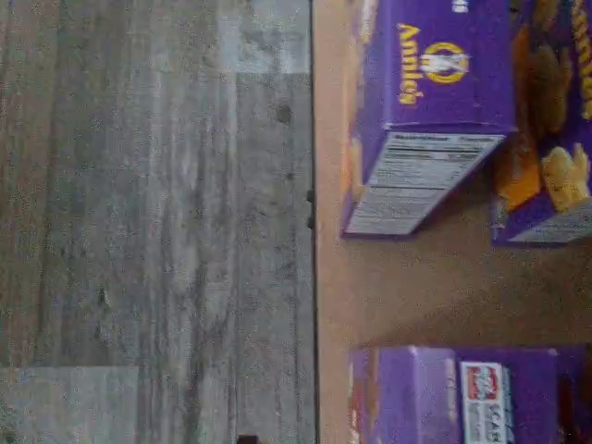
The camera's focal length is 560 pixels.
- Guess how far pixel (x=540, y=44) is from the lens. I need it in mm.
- 315 millimeters
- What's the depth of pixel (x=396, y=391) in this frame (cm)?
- 20.3 centimeters
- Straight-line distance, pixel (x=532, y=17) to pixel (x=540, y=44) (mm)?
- 25 millimeters
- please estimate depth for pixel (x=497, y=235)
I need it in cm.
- 38.2 centimeters
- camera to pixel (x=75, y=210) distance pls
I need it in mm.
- 460 millimeters
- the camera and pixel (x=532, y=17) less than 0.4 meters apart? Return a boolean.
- True
